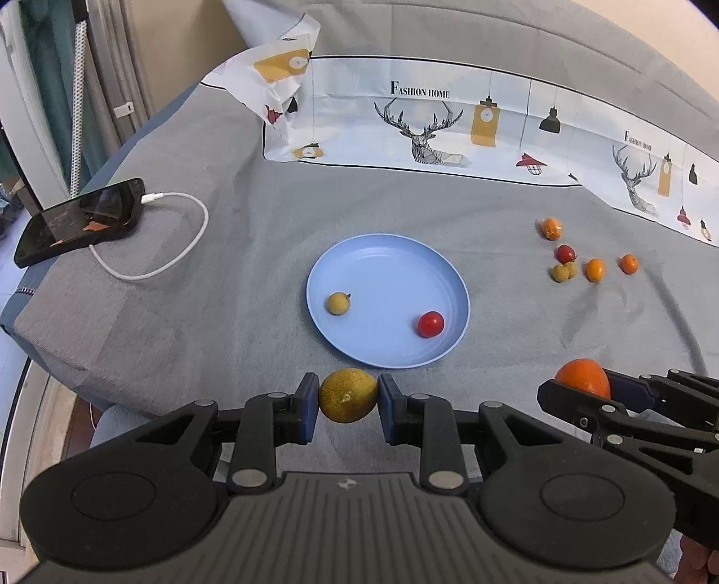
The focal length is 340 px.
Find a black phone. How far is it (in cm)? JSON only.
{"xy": [106, 214], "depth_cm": 24.8}
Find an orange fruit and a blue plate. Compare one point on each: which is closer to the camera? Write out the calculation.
Orange fruit: pixel (583, 373), depth ≈ 14.5 cm
Blue plate: pixel (395, 278), depth ≈ 43.1 cm
Compare the depths: 14.5 < 43.1
Closer: orange fruit
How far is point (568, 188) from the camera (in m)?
0.579
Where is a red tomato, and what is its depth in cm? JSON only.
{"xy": [430, 325], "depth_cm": 37.2}
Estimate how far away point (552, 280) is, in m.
0.452
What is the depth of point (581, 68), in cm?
48.1
